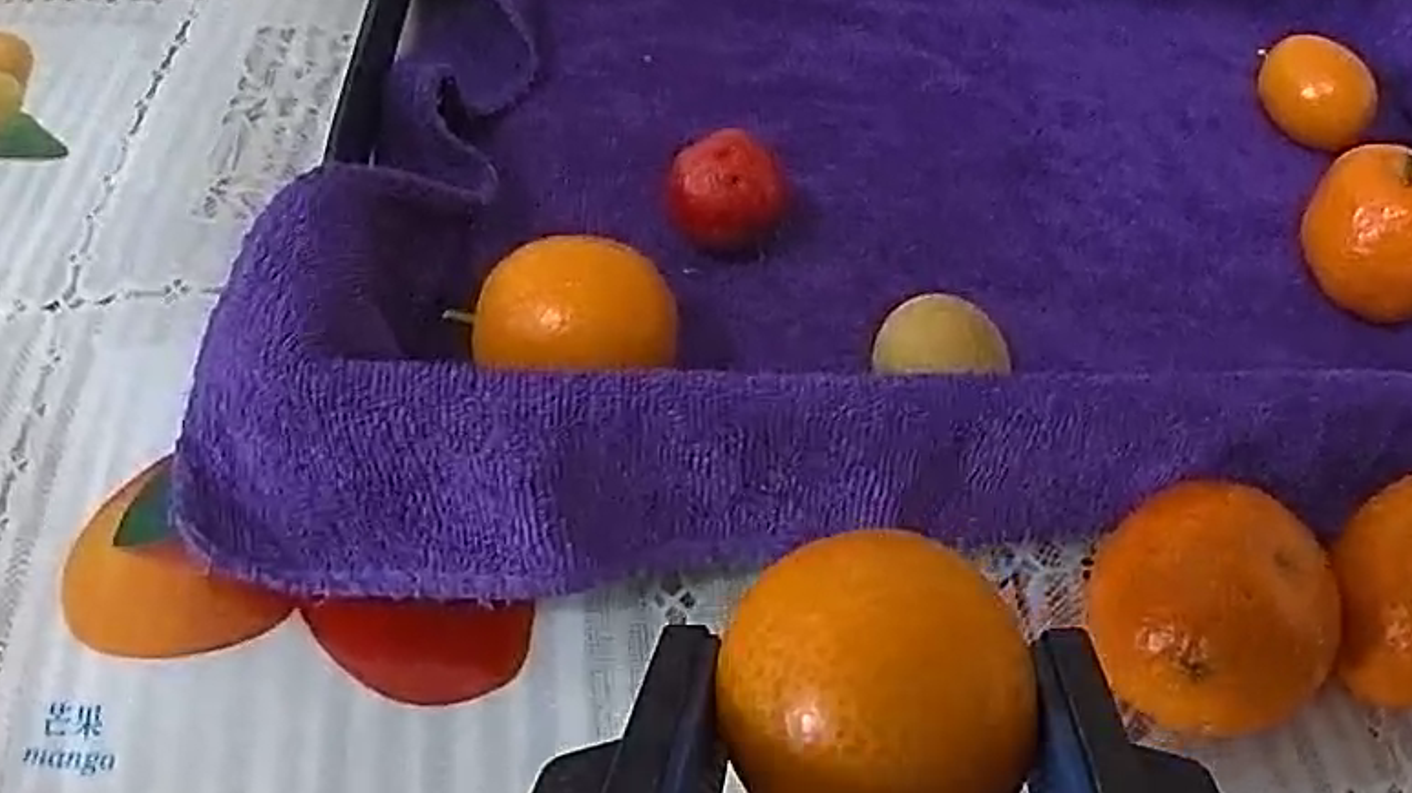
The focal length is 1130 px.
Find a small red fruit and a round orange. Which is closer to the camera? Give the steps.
Small red fruit: pixel (724, 189), depth: about 20.9 cm
Round orange: pixel (875, 675), depth: about 9.6 cm
Compare the depths: 9.6 < 20.9
Answer: round orange
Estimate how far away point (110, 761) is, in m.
0.13
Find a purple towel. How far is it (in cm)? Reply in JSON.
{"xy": [998, 90], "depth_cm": 29.0}
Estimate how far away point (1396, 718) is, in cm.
18.6
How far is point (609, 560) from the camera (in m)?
0.16
